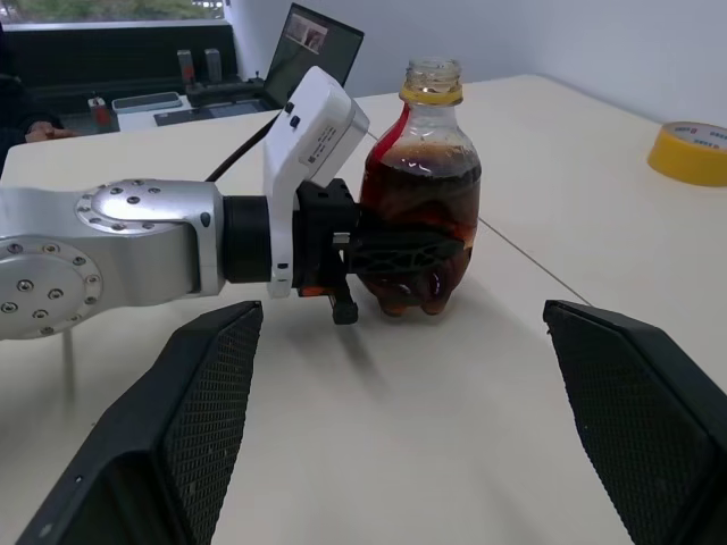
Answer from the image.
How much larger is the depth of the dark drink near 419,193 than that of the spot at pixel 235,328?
15.7 cm
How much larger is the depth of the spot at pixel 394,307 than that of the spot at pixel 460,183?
5.2 cm
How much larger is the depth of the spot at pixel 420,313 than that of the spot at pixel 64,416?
7.5 cm
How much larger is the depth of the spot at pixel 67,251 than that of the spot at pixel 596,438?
10.6 cm
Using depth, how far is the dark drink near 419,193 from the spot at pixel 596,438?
17.8 cm
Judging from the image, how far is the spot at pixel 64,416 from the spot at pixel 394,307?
20.1 cm
